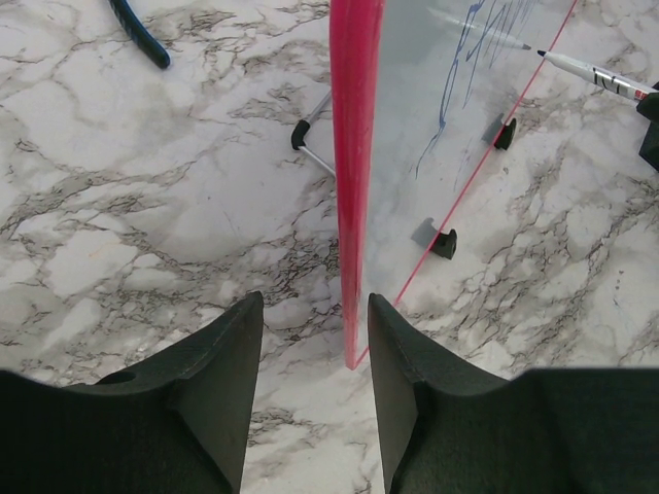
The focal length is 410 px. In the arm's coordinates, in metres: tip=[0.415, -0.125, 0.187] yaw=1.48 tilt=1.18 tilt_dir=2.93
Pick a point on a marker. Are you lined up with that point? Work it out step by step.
Marker: pixel (602, 77)
Spot straight below the gripper: (262, 337)
Error right in the image ≈ 0.195 m
Error up in the image ≈ 0.157 m
Image right, in the arm's axes = (cos(yaw), sin(yaw)) = (cos(1.48), sin(1.48)) = (0.091, 0.996)
Image up, in the arm's axes = (-sin(yaw), cos(yaw)) = (-0.996, 0.091)
Move = error right × image right + error up × image up = 0.195 × (0.091, 0.996) + 0.157 × (-0.996, 0.091) = (-0.139, 0.209) m
Target = tip + move = (0.415, -0.125) + (-0.139, 0.209) = (0.276, 0.084) m
Distance to move = √((-0.139)² + 0.209²) = 0.251 m
Lined up (within 0.02 m)? 0.251 ≥ 0.02, so no
